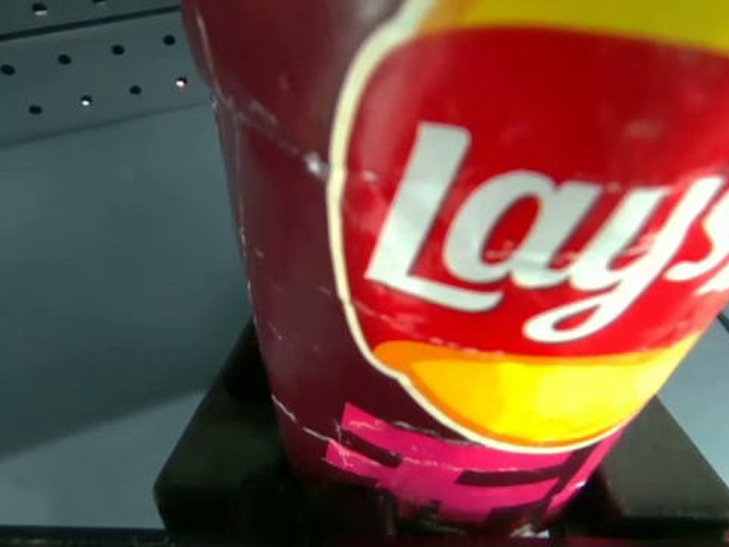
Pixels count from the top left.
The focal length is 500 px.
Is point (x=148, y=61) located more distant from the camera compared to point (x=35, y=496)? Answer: Yes.
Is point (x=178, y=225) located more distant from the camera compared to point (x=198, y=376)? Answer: Yes.
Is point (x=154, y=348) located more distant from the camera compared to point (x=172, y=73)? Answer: No.
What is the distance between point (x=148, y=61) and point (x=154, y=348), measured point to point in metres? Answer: 0.151 m.
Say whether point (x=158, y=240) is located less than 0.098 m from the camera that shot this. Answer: No.
